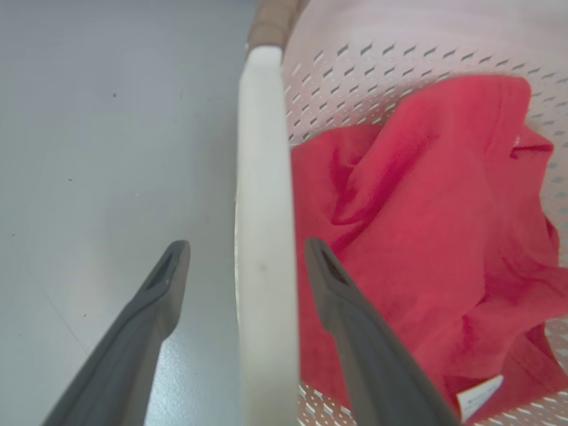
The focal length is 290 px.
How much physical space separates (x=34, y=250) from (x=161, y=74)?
0.161 m

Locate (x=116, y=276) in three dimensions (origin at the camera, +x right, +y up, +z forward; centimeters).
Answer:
(-11.9, -4.6, 19.1)

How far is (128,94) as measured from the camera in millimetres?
205

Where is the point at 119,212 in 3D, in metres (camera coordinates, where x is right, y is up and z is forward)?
(-0.121, 0.000, 0.197)

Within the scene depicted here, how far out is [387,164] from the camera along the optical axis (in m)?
0.153

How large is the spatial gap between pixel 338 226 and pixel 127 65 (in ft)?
0.658

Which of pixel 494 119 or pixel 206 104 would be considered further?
pixel 206 104

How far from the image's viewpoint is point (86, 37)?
0.647 ft

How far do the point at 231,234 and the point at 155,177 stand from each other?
0.072 m

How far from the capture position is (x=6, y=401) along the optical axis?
16.3 cm

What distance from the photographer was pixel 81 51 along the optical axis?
0.197 metres

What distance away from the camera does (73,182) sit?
0.626 feet

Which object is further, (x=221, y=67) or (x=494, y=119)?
(x=221, y=67)

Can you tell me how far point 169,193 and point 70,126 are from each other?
3.55 inches

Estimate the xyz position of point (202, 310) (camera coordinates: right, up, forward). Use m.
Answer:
(-0.058, -0.069, 0.199)

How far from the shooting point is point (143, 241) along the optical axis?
19.8cm

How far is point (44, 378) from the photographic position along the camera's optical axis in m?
0.173

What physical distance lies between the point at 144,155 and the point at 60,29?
11.9 centimetres

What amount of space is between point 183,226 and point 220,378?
0.367ft

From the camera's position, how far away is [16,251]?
0.580ft
